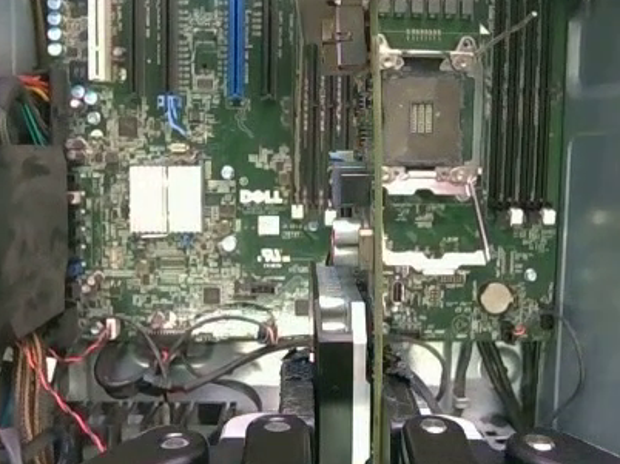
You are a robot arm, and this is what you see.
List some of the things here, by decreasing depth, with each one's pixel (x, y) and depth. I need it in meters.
black memory slot: [346, 88], 0.376 m
black memory slot: [301, 111], 0.376 m
black memory slot: [310, 105], 0.375 m
black memory slot: [329, 87], 0.375 m
black memory slot: [324, 85], 0.375 m

